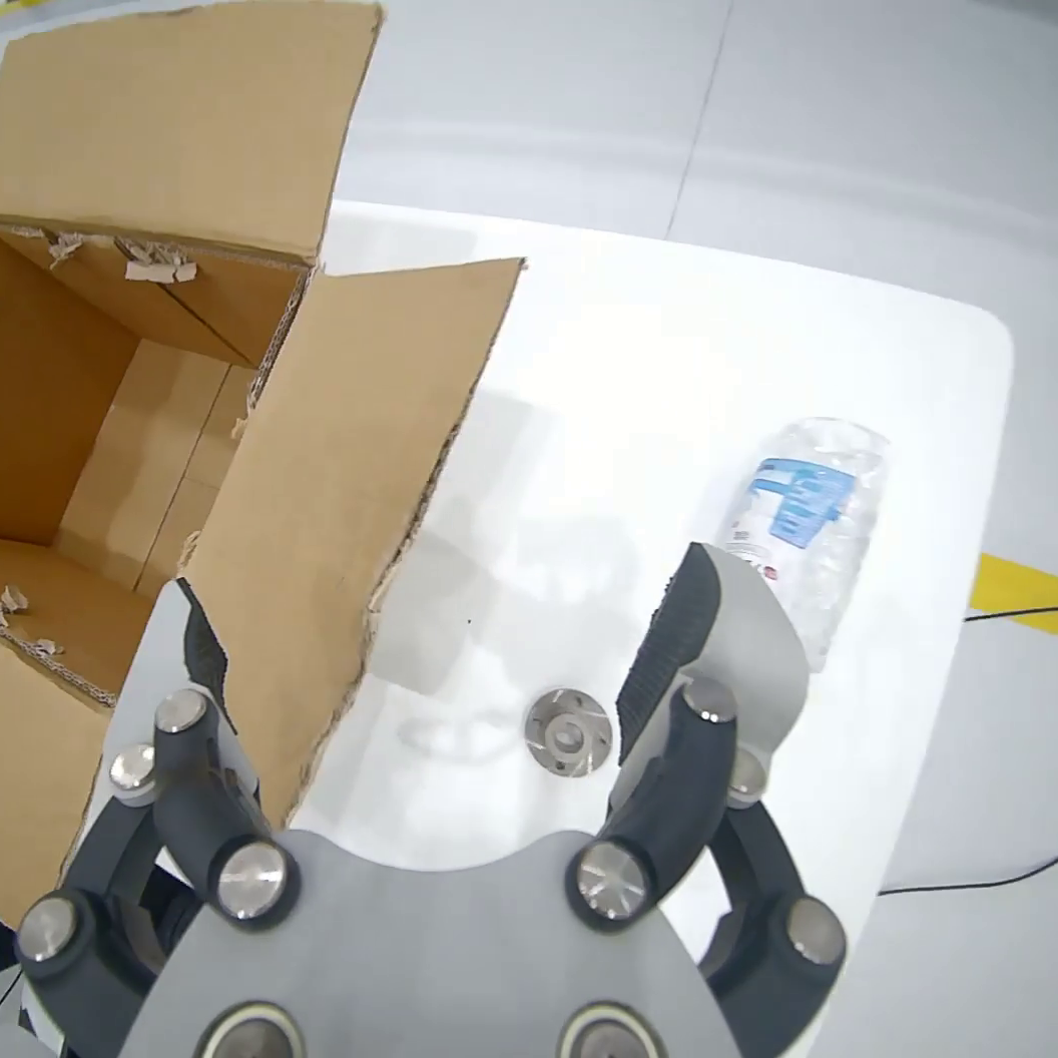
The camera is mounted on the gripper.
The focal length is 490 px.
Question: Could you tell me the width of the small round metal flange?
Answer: approx. 5.5 centimeters

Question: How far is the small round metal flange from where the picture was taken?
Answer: approx. 31.8 centimeters

